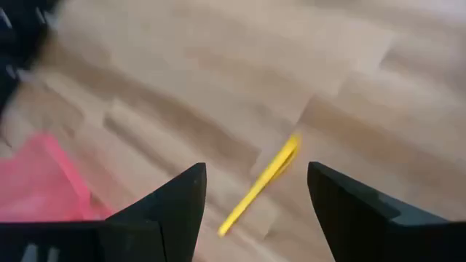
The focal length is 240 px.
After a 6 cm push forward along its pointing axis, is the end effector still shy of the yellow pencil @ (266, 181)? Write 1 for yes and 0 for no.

1

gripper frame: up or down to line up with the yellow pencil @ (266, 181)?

Move the gripper down.

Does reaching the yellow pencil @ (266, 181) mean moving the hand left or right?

Should be right.

